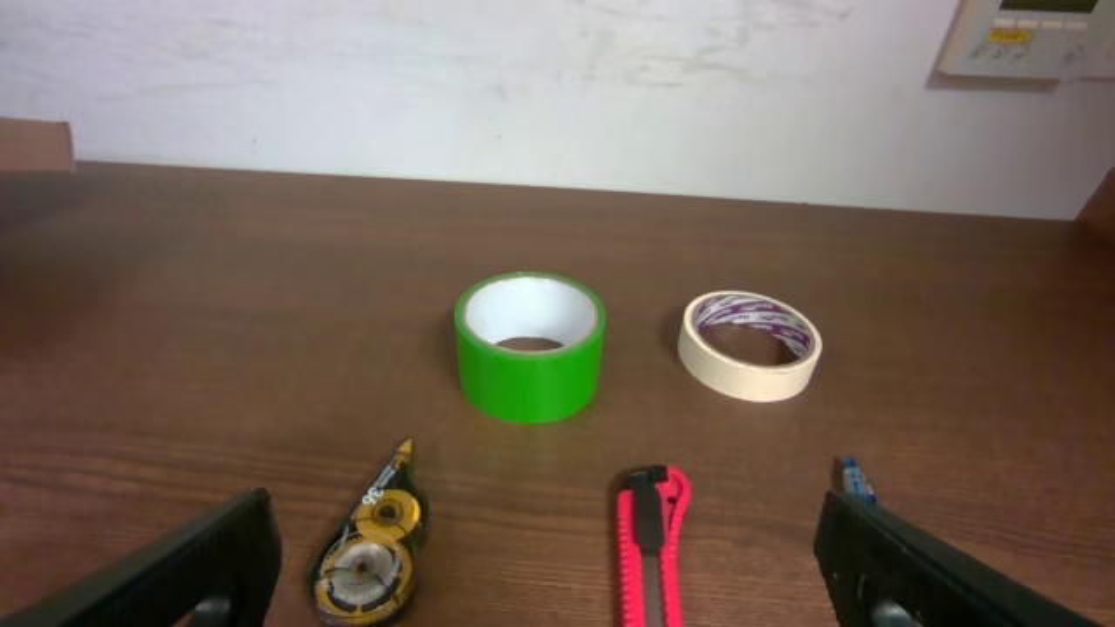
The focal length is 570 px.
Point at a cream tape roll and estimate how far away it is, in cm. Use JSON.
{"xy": [760, 384], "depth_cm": 34.8}
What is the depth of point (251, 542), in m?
0.086
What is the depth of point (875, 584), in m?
0.079
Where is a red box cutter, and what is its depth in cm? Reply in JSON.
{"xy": [652, 502], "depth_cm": 27.8}
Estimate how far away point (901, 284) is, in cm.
48.3
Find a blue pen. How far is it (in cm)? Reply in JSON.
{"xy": [858, 478], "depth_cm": 30.0}
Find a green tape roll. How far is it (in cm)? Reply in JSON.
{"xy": [528, 385], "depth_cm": 31.4}
